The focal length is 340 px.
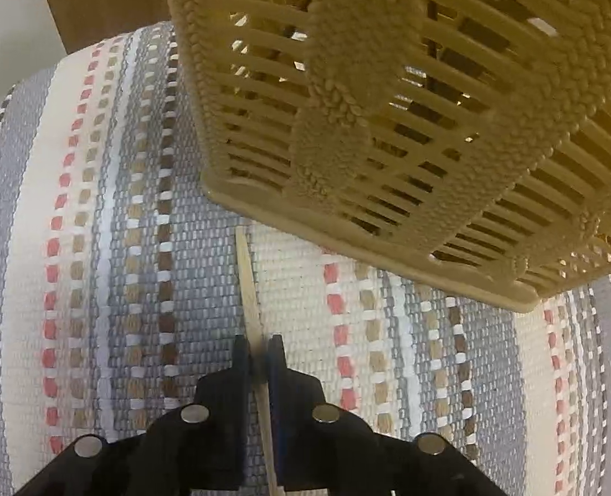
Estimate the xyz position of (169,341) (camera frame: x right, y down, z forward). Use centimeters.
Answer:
(-5.3, 3.7, 12.2)

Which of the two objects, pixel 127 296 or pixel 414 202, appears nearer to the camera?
pixel 414 202

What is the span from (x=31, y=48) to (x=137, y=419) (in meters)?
0.593

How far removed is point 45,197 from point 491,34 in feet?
0.619

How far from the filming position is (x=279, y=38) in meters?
0.065

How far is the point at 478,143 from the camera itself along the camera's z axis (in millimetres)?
73

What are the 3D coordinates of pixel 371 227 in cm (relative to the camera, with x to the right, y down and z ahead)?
(2.6, -0.8, 13.0)

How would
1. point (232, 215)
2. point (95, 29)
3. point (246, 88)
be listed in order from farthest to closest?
point (95, 29), point (232, 215), point (246, 88)

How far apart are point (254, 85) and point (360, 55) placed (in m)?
0.031

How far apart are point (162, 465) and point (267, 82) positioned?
3.70 inches

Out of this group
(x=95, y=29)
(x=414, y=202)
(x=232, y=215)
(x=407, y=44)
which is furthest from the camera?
(x=95, y=29)

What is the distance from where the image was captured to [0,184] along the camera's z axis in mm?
133

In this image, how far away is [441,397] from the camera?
0.131m

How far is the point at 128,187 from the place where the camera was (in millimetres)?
144

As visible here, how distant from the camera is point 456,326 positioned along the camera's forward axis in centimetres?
14.3

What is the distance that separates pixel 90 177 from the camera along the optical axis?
143 mm

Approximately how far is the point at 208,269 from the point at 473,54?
12.0 cm

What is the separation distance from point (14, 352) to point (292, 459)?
0.435 ft

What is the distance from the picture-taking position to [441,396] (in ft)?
0.429

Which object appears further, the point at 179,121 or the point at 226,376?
the point at 179,121

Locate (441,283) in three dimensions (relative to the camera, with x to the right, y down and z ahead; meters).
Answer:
(0.061, 0.015, 0.144)

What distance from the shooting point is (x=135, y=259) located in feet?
0.434

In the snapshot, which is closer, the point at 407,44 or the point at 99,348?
the point at 407,44
